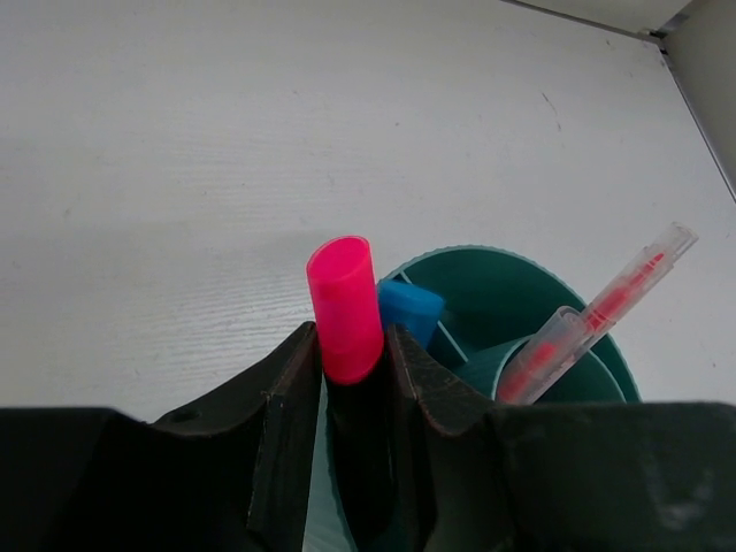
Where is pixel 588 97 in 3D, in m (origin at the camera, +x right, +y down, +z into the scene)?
(0.220, -0.188, 0.452)

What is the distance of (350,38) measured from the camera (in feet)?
1.10

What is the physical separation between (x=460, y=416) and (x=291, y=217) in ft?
0.69

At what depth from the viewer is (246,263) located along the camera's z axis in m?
0.24

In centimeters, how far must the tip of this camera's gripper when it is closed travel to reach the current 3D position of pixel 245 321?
10.1

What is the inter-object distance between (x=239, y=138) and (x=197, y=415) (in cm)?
22.7

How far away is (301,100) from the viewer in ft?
0.97

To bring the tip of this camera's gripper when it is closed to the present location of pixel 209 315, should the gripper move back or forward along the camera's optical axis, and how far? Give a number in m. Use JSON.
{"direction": "forward", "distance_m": 0.075}

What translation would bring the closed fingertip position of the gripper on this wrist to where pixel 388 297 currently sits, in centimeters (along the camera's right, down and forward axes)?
(1.1, -1.1, 0.3)

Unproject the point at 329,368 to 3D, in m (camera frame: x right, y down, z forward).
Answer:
(-0.012, 0.025, 0.129)

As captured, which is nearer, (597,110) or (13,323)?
(13,323)

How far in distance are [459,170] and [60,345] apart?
27.0 centimetres

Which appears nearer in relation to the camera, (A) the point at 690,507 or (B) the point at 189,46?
(A) the point at 690,507

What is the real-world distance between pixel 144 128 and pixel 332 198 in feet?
0.36

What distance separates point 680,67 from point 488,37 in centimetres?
39.2

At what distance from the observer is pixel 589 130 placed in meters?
0.43

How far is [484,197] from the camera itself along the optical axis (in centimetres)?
33.7

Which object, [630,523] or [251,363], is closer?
[630,523]

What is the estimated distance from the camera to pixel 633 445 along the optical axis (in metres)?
0.03

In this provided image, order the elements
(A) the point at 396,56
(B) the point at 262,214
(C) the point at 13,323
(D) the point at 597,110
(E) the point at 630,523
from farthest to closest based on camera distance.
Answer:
(D) the point at 597,110 → (A) the point at 396,56 → (B) the point at 262,214 → (C) the point at 13,323 → (E) the point at 630,523

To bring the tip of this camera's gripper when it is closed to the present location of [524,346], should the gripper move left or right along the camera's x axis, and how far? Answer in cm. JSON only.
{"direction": "right", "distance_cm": 5.7}

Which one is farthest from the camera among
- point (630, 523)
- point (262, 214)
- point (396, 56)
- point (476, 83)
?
point (476, 83)

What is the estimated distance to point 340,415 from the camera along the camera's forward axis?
13.2cm

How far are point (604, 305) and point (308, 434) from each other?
0.317 ft

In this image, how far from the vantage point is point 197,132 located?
0.841ft

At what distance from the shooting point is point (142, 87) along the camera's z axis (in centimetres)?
25.1

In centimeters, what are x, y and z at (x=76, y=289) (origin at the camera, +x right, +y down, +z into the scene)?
(-13.5, 0.3, 20.4)
